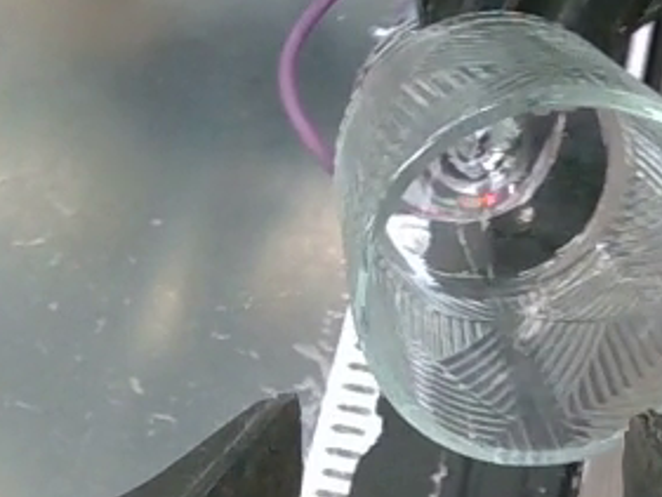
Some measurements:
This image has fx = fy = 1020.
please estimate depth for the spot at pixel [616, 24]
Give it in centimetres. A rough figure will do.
23 centimetres.
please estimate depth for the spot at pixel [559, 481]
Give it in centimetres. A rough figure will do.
49 centimetres.
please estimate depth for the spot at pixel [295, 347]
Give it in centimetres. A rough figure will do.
54 centimetres.
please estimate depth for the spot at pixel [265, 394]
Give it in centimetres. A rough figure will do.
53 centimetres.
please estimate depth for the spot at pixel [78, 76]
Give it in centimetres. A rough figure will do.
64 centimetres.
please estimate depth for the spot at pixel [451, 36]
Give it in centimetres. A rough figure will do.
20 centimetres.
